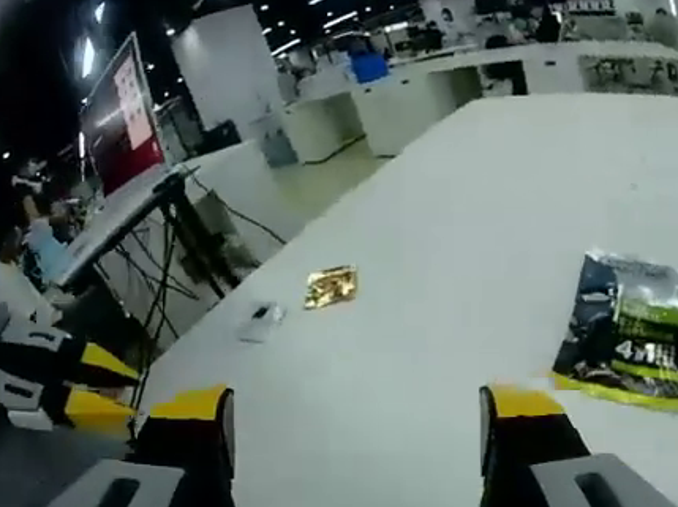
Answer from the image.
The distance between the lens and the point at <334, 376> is 0.28 metres.
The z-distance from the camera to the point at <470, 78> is 2.67 metres.
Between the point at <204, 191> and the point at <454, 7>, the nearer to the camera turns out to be the point at <204, 191>.
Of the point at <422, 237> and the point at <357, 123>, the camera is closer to the point at <422, 237>.
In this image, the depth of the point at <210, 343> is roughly 0.39 metres.
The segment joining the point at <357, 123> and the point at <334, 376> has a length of 4.00 metres.
